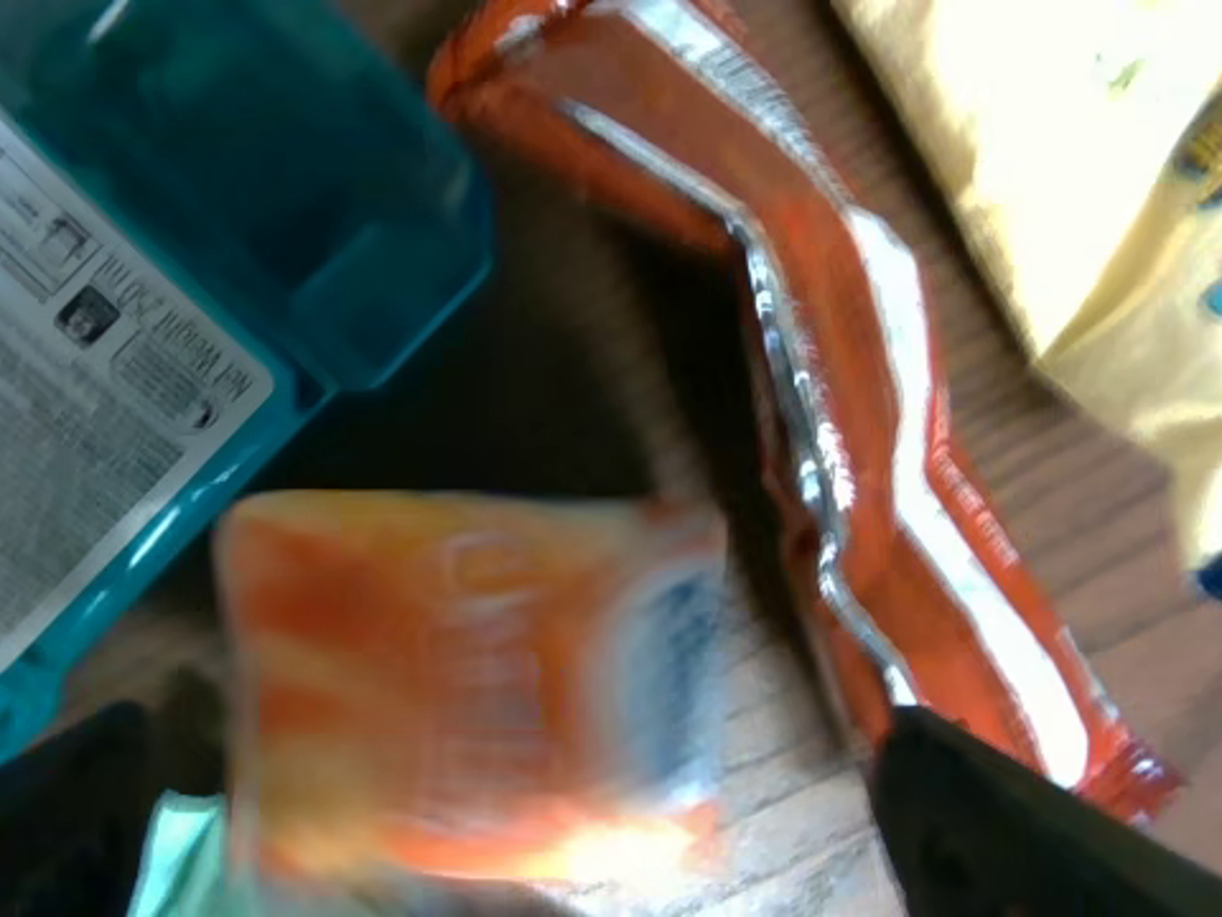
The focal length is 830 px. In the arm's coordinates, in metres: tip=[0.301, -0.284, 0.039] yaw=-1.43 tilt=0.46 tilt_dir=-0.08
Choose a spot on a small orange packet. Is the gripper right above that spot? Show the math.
Small orange packet: at (482, 689)
Where the gripper would land: (492, 716)
Error right in the image ≈ -0.001 m
Error up in the image ≈ 0.003 m
Image right, in the arm's axes = (cos(yaw), sin(yaw)) = (cos(-1.43), sin(-1.43)) = (0.140, -0.990)
Image up, in the arm's axes = (-sin(yaw), cos(yaw)) = (0.990, 0.140)
Move = error right × image right + error up × image up = -0.001 × (0.140, -0.990) + 0.003 × (0.990, 0.140) = (0.003, 0.001) m
Target = tip + move = (0.301, -0.284) + (0.003, 0.001) = (0.304, -0.283) m
Length of the move = √(0.003² + 0.001²) = 0.003 m
Lined up (within 0.02 m)? 0.003 < 0.02, so yes
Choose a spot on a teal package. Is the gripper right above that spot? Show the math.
Teal package: at (24, 383)
Where the gripper would land: (492, 716)
Error right in the image ≈ -0.059 m
Error up in the image ≈ 0.043 m
Image right, in the arm's axes = (cos(yaw), sin(yaw)) = (cos(-1.43), sin(-1.43)) = (0.140, -0.990)
Image up, in the arm's axes = (-sin(yaw), cos(yaw)) = (0.990, 0.140)
Move = error right × image right + error up × image up = -0.059 × (0.140, -0.990) + 0.043 × (0.990, 0.140) = (0.034, 0.064) m
Target = tip + move = (0.301, -0.284) + (0.034, 0.064) = (0.335, -0.220) m
Length of the move = √(0.034² + 0.064²) = 0.072 m
Lined up (within 0.02 m)? 0.072 ≥ 0.02, so no
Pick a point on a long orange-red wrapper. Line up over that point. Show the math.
Long orange-red wrapper: at (887, 459)
Where the gripper would land: (492, 716)
Error right in the image ≈ 0.056 m
Error up in the image ≈ 0.034 m
Image right, in the arm's axes = (cos(yaw), sin(yaw)) = (cos(-1.43), sin(-1.43)) = (0.140, -0.990)
Image up, in the arm's axes = (-sin(yaw), cos(yaw)) = (0.990, 0.140)
Move = error right × image right + error up × image up = 0.056 × (0.140, -0.990) + 0.034 × (0.990, 0.140) = (0.042, -0.051) m
Target = tip + move = (0.301, -0.284) + (0.042, -0.051) = (0.343, -0.335) m
Length of the move = √(0.042² + (-0.051)²) = 0.066 m
Lined up to begin with (within 0.02 m)? 0.066 ≥ 0.02, so no
